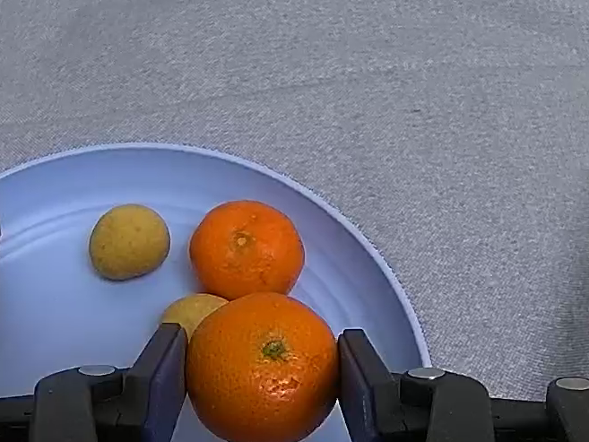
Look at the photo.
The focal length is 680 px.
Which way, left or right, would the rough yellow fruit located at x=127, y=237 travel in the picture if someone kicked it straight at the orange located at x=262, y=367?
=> right
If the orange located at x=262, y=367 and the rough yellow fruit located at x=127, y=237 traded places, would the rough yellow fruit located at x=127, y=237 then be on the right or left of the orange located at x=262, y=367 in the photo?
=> right
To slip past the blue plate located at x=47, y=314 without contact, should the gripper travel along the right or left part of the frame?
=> right
